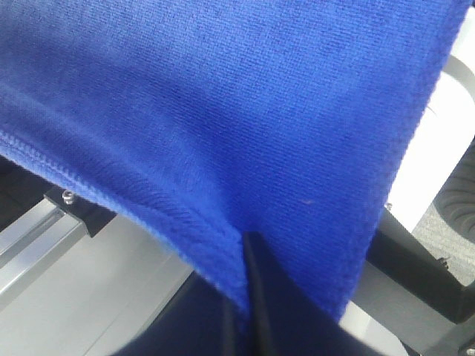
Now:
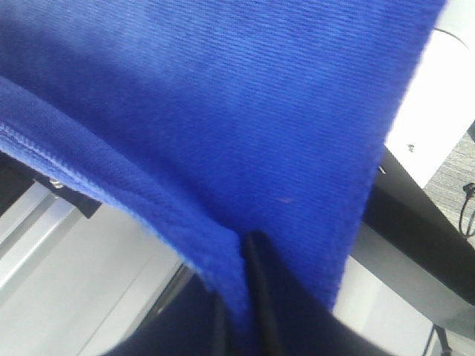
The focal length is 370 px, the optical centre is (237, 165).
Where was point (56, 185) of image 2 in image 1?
[67, 201]
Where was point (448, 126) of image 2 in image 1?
[422, 185]
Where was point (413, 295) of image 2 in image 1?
[400, 324]
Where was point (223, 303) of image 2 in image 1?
on the gripper
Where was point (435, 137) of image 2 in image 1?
[411, 195]
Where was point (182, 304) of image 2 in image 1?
on the gripper
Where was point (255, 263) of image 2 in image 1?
on the gripper
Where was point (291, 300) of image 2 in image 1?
on the gripper
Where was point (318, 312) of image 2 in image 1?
on the gripper
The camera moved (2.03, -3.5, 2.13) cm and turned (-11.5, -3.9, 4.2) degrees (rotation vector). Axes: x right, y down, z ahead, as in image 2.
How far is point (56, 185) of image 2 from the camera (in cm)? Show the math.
Match in image 1: (67, 201)
Lens distortion: small
Without the rotation = (67, 201) rotated by (11.5, 3.9, -4.2) degrees = (97, 138)
Disparity in y = 138 - 185 = -47 px
Pixels from centre = 138 - 165 = -27 px
Depth = (focal length * move down - pixels from centre * move ahead) / disparity = (370 * (-3.5) - (-27) * 2.13) / (-47) = (-1295 - (-57.51)) / (-47) = -1237.49 / (-47) = 26.3 cm
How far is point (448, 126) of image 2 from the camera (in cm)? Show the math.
Match in image 1: (422, 185)
Lens distortion: small
Without the rotation = (422, 185) rotated by (11.5, 3.9, -4.2) degrees = (456, 94)
Disparity in y = 94 - 126 = -32 px
Pixels from centre = 94 - 165 = -71 px
Depth = (focal length * move down - pixels from centre * move ahead) / disparity = (370 * (-3.5) - (-71) * 2.13) / (-32) = (-1295 - (-151.23)) / (-32) = -1143.77 / (-32) = 35.7 cm
